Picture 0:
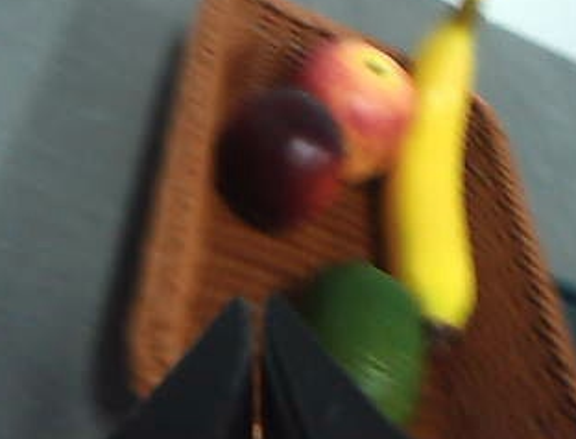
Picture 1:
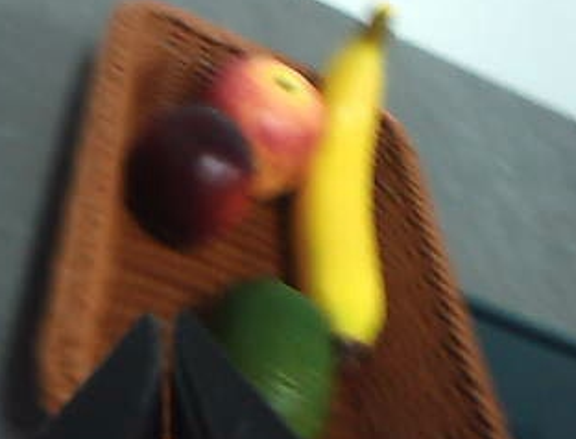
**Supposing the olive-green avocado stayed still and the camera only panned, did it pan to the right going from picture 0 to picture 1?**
yes

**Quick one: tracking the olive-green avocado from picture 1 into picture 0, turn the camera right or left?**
right

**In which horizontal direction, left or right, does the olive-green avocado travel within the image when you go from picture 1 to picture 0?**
right

